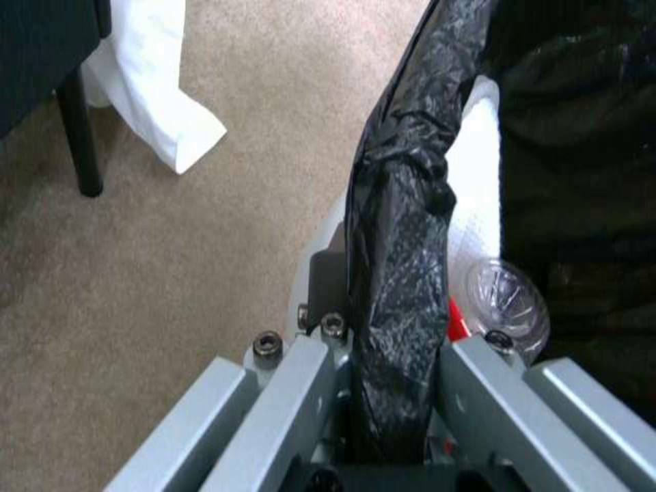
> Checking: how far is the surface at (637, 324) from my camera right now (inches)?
About 7.5 inches.
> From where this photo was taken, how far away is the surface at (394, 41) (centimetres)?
Close to 86.2 centimetres.
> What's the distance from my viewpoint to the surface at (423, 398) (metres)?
I'd say 0.081 metres.
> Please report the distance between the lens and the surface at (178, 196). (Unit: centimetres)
Close to 47.8 centimetres.
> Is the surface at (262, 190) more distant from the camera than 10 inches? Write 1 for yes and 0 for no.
1
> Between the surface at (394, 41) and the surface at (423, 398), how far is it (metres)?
Just about 0.900 metres.
